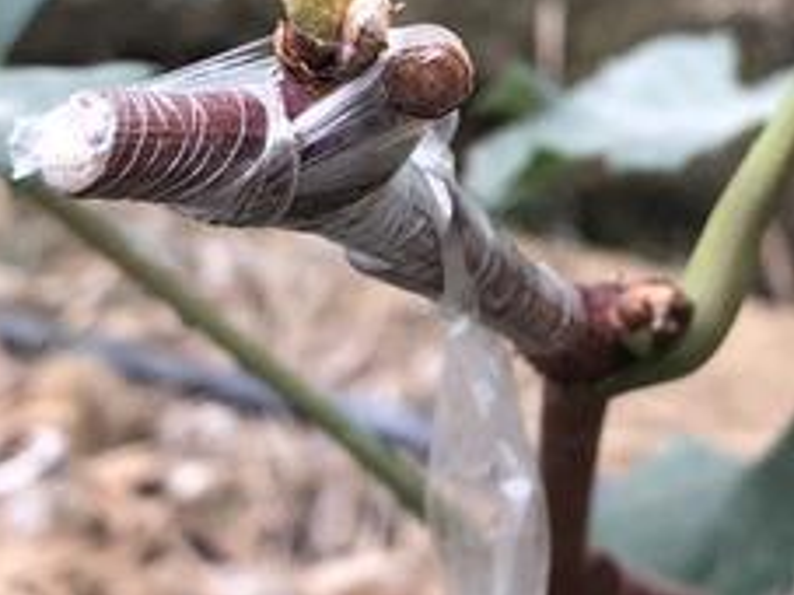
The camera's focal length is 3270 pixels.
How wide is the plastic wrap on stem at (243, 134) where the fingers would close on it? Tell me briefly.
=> About 0.5 inches, judging by the image.
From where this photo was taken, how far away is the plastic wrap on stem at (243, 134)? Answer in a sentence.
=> It's roughly 8.5 inches from the lens.
